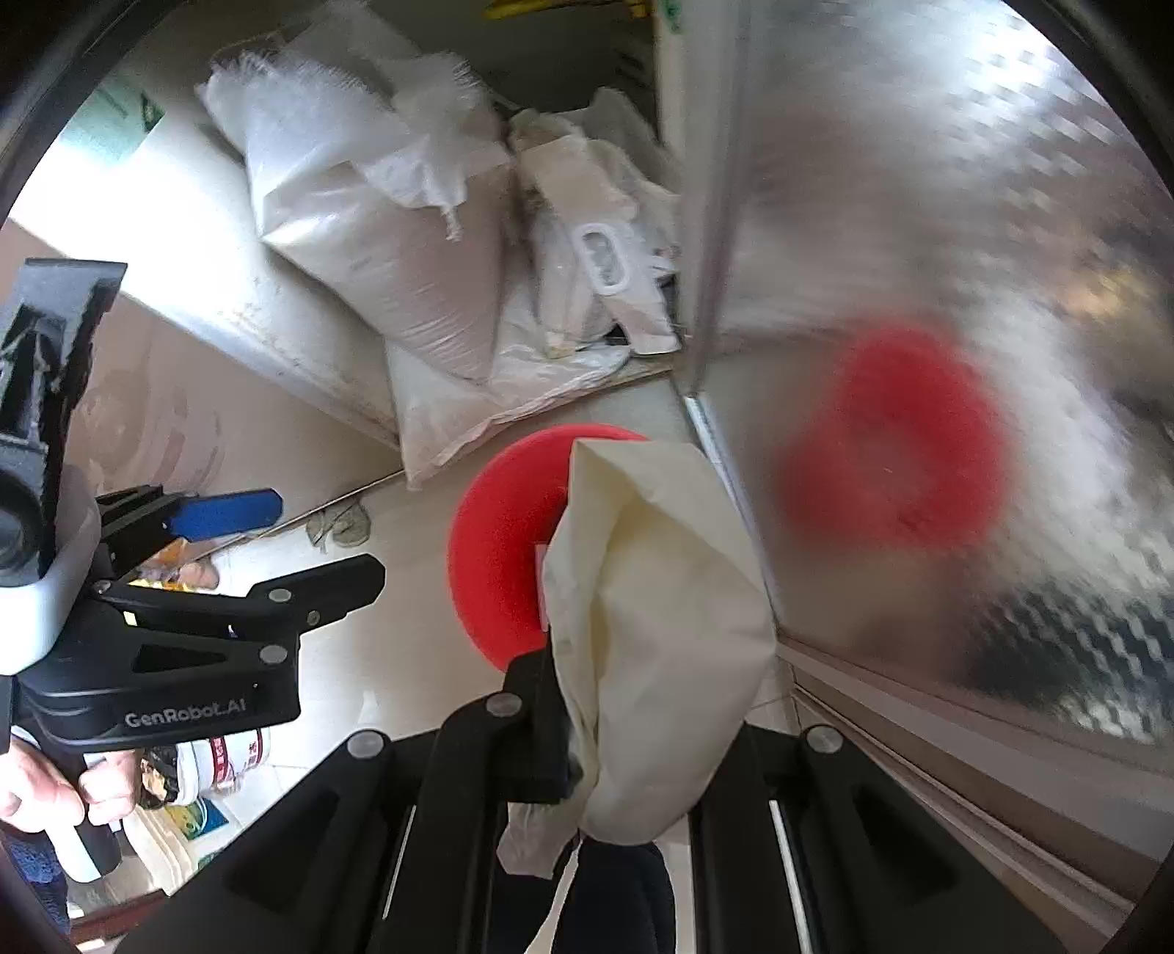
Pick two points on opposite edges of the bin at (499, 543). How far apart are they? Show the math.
Real span ~ 19.4 cm
Edges: (470, 639), (575, 424)
Apparent span = sqrt((575 - 470)**2 + (639 - 424)**2) = 239 px
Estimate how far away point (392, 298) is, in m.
0.34
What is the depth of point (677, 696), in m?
0.07
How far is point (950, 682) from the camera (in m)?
0.14
